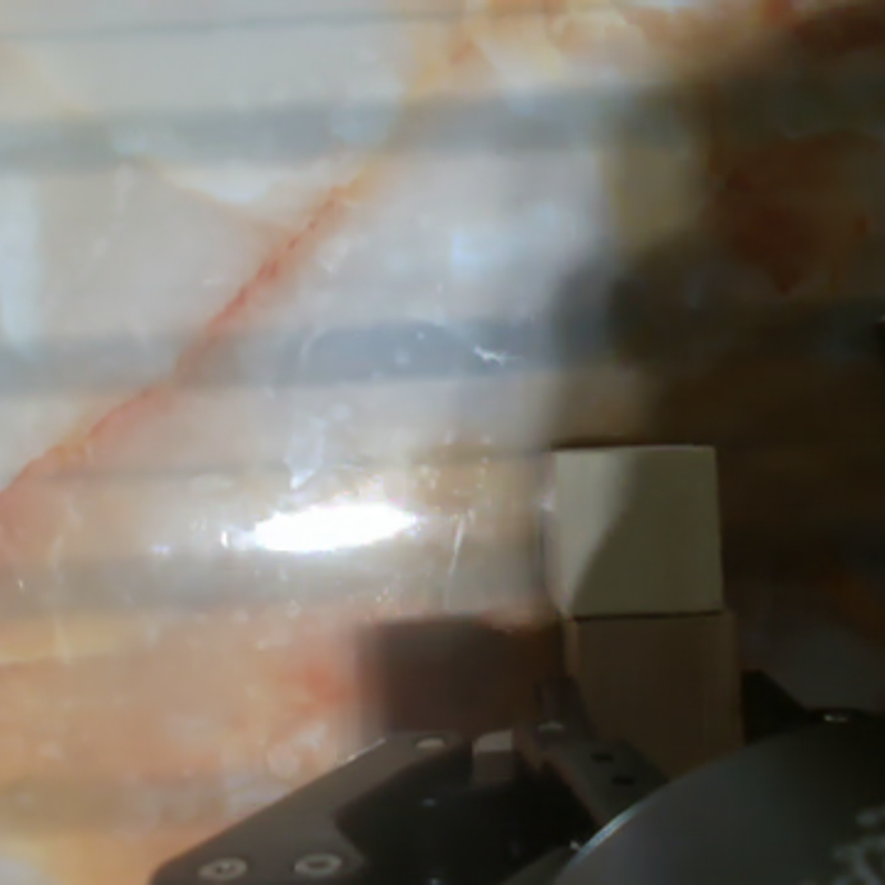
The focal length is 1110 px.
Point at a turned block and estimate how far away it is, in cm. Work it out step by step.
Location: (652, 664)
Edges: (583, 699), (738, 692)
Span in the image = √((738 − 583)² + (699 − 692)²) = 155 px
Actual span ≈ 2.8 cm
Depth = focal length × actual span / span in the image = 1110 × 2.8 / 155 = 20.1 cm
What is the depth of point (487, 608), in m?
0.230
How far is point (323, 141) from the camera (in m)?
0.227
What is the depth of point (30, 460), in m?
0.228
